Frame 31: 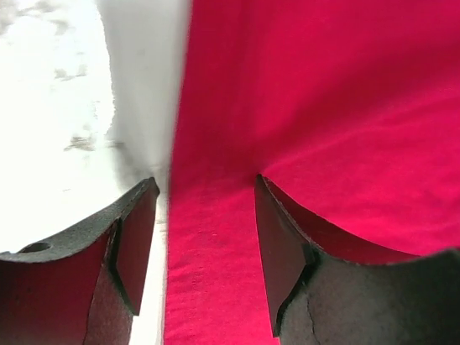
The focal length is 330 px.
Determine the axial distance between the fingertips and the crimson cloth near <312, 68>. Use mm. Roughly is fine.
23 mm.
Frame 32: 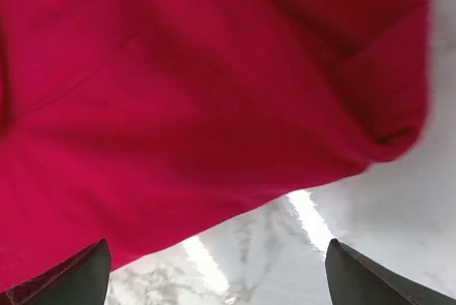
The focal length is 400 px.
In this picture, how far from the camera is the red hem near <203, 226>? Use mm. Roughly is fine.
184 mm.
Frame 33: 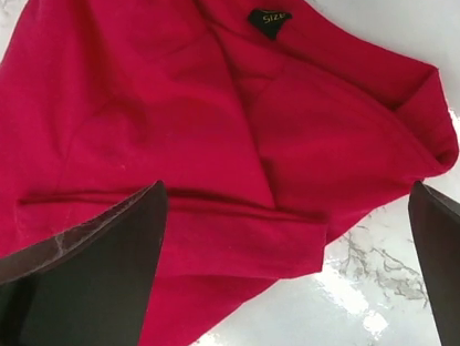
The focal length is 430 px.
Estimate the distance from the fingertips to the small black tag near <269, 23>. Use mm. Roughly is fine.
93 mm.
